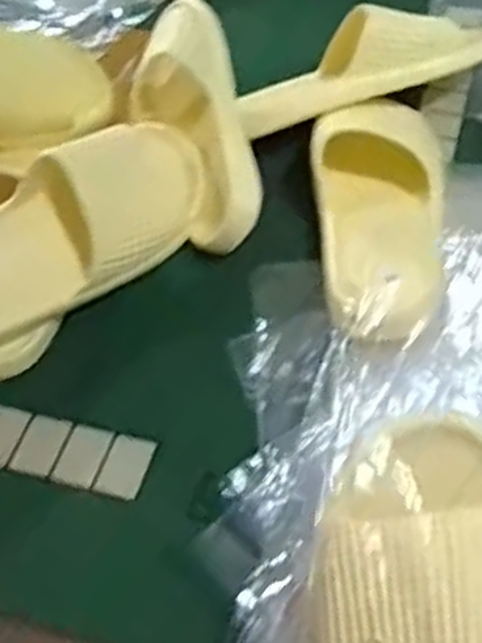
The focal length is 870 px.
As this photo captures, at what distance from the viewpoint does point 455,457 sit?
0.45 m

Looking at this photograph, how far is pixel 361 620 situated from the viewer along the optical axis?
1.388ft

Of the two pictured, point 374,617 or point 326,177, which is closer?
point 374,617

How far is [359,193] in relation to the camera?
64.7 cm

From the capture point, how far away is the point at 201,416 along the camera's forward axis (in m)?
0.59

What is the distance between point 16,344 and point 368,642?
0.33 meters

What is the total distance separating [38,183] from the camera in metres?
0.61

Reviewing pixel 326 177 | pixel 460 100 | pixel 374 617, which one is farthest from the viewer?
pixel 460 100

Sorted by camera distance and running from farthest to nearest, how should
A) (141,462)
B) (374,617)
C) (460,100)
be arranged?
(460,100) → (141,462) → (374,617)

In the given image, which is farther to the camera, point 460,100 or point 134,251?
point 460,100

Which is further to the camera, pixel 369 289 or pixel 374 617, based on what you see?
pixel 369 289

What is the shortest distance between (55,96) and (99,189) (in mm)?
101

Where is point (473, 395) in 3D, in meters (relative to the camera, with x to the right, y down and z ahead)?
(0.131, 0.042, 0.490)

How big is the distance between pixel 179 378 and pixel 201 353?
0.075 feet

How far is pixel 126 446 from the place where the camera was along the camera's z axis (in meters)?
0.59

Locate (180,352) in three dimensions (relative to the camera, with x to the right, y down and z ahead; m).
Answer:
(-0.041, 0.020, 0.611)

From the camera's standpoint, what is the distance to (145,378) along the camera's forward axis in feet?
1.99

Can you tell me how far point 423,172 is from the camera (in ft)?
2.12

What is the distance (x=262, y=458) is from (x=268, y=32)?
21.99 inches

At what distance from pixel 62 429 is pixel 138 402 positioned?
5.4 cm

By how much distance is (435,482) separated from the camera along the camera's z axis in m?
0.45

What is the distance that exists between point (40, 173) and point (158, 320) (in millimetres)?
132

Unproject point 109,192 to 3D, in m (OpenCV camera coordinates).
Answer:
(-0.094, -0.093, 0.625)
